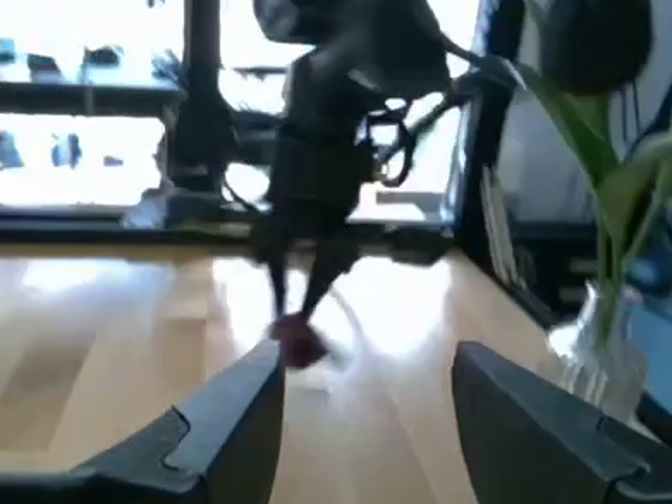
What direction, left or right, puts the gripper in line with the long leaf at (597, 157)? The answer is right.
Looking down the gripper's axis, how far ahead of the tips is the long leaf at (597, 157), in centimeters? 14.3 centimeters more.
